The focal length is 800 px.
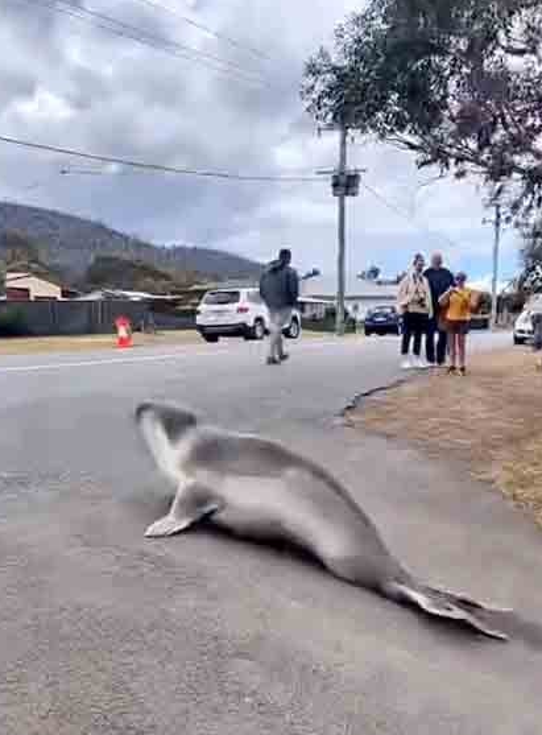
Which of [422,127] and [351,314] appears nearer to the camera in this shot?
[422,127]

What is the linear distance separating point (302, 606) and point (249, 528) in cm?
62

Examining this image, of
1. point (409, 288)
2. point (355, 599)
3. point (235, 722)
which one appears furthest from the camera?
point (409, 288)

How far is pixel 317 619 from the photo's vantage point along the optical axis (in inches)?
137

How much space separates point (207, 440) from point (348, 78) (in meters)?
6.92

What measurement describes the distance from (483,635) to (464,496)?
6.66 ft

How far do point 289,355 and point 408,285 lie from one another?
12.7 ft

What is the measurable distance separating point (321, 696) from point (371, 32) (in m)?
8.48

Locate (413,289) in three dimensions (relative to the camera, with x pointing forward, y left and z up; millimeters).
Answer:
(11409, -2021, 1105)

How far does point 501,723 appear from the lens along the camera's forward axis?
2.97m

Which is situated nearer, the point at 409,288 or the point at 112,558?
the point at 112,558

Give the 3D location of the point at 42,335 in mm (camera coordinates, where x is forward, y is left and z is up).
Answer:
(30111, 8586, 1191)

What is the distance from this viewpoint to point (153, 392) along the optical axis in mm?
8614

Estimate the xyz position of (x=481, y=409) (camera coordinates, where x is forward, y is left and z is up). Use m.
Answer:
(8.75, -2.29, -0.46)

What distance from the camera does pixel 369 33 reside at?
9589 millimetres

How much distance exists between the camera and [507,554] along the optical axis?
185 inches

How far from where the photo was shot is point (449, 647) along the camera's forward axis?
136 inches

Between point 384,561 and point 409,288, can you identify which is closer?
point 384,561

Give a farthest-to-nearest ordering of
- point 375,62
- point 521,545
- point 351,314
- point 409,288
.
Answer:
point 351,314 > point 409,288 > point 375,62 > point 521,545

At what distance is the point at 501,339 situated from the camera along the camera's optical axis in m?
27.9

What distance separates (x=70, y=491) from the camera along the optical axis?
4.70 m

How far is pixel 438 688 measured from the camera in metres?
3.13

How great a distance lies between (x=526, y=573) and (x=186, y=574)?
198cm
